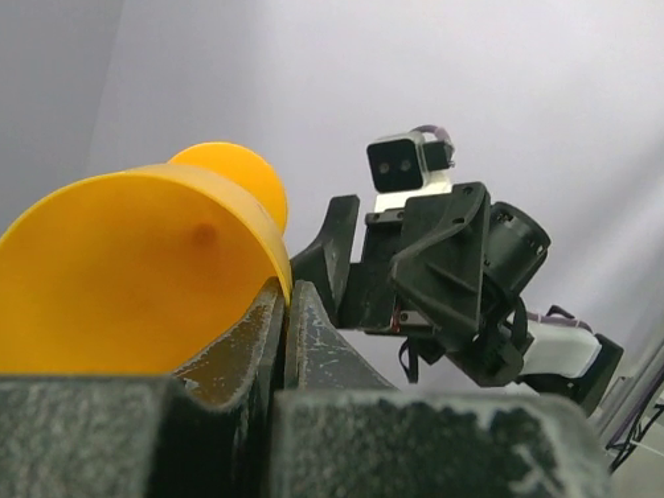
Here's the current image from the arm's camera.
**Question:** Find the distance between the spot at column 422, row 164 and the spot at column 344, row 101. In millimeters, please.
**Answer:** 479 millimeters

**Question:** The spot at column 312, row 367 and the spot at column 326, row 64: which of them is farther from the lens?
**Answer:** the spot at column 326, row 64

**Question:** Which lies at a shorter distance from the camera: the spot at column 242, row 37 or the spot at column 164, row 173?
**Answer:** the spot at column 164, row 173

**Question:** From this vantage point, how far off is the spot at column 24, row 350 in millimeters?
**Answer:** 151 millimeters

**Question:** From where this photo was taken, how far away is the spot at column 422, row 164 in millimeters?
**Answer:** 386 millimeters

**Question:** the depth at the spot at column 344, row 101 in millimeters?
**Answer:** 829 millimeters

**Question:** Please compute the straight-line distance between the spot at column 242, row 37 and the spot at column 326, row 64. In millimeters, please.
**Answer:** 149 millimeters

